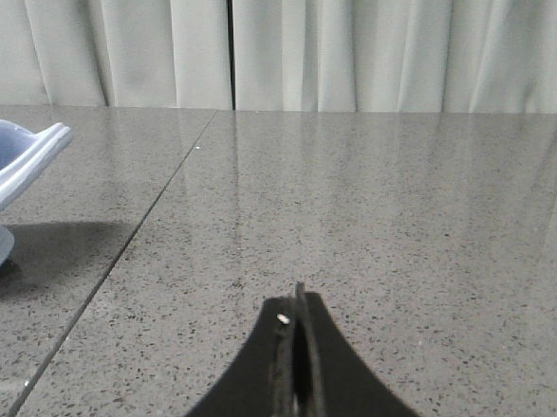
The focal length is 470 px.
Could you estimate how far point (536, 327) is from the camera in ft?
0.845

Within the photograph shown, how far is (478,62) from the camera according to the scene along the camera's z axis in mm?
693

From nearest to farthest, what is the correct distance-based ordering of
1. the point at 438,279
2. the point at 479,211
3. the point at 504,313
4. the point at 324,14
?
the point at 504,313, the point at 438,279, the point at 479,211, the point at 324,14

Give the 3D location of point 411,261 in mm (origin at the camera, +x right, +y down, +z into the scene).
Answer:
(91, 36, 320)

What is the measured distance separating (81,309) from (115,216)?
0.123 metres

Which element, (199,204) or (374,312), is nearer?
(374,312)

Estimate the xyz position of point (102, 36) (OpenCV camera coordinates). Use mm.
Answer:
(-261, -256, 702)

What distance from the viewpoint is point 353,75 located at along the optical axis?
2.315 feet

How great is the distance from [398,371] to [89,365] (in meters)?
0.149

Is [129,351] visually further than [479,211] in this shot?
No

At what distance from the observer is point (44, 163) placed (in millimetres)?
272

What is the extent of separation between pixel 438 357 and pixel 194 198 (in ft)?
0.829

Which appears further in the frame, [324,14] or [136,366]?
[324,14]

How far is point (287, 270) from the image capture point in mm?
308

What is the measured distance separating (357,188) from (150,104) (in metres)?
0.438

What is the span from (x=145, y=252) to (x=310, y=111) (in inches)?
18.31

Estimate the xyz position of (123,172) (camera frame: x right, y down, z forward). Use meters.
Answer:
(-0.156, -0.037, 0.476)

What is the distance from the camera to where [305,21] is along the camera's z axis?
0.668 m

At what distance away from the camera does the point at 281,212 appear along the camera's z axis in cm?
38.8

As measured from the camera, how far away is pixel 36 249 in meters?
0.330

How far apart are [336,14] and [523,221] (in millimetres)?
416

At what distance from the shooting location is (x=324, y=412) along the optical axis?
67mm

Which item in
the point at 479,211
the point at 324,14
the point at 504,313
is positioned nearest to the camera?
the point at 504,313
